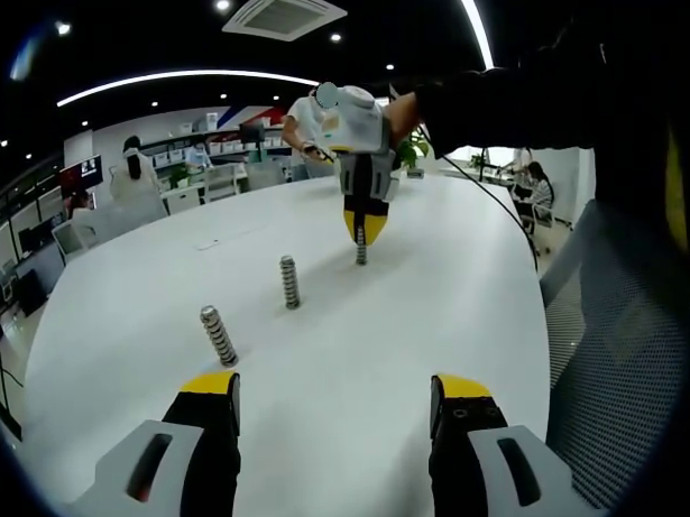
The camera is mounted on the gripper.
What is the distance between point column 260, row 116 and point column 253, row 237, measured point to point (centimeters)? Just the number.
609.2
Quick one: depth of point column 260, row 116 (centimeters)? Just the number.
499.4
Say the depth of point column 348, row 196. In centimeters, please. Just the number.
31.9
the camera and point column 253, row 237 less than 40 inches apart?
yep
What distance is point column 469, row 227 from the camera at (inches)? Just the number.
20.2
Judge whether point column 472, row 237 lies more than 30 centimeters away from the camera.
yep
